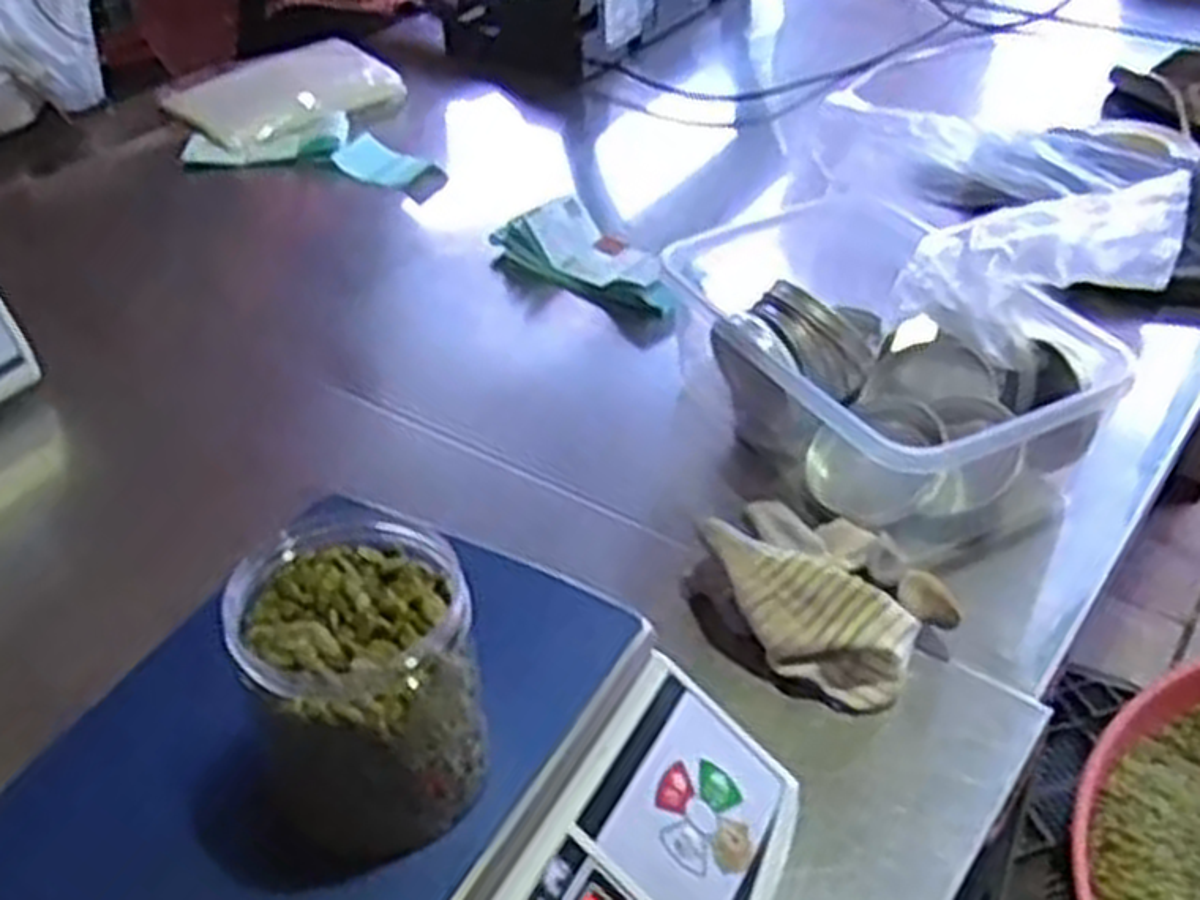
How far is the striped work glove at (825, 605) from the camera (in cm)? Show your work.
Edge pixels: (699, 526), (932, 637)
Actual span ≈ 14.4 cm
Span in the image = √((932 − 699)² + (637 − 526)²) = 258 px
Focal length ≈ 1230 px
Distance = focal length × actual span ÷ span in the image = 1230 × 14.4 ÷ 258 = 68.7 cm
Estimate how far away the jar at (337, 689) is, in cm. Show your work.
Edge pixels: (352, 515), (352, 860)
Actual span ≈ 13.0 cm
Span in the image = 860 − 515 = 345 px
Distance = focal length × actual span ÷ span in the image = 1230 × 13.0 ÷ 345 = 46.3 cm
